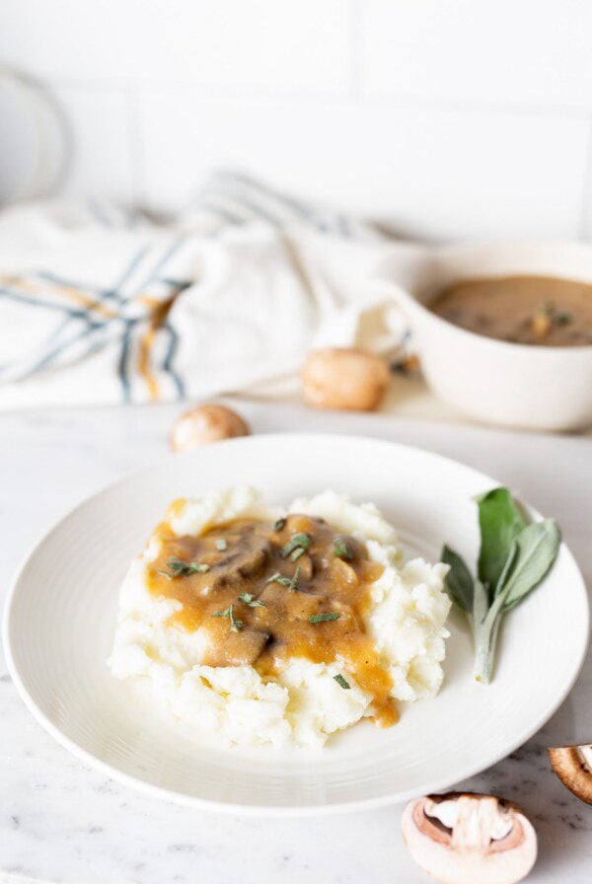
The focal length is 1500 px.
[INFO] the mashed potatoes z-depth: 61.0 centimeters.
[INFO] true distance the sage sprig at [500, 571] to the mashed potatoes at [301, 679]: 12.1 centimeters.
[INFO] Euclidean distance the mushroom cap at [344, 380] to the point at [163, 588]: 26.2 centimeters.
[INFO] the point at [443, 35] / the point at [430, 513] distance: 36.9 centimeters.
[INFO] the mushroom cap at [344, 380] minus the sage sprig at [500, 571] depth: 18.9 centimeters.
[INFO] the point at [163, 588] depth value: 64.2 centimeters.
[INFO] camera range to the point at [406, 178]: 102.9 centimeters.
